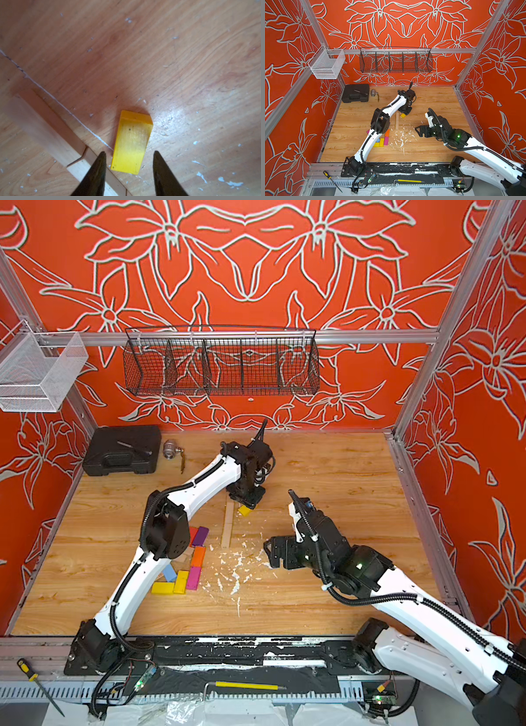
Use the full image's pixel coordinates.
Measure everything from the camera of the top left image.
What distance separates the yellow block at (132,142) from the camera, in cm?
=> Around 10.1 centimetres.
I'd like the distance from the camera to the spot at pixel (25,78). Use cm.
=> Around 9.6 centimetres.
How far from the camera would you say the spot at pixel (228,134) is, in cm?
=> Around 11.4 centimetres.
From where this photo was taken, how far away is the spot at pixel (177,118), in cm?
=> Around 10.8 centimetres.
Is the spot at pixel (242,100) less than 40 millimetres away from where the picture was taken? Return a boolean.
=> False
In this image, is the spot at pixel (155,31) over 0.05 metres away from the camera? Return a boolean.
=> True
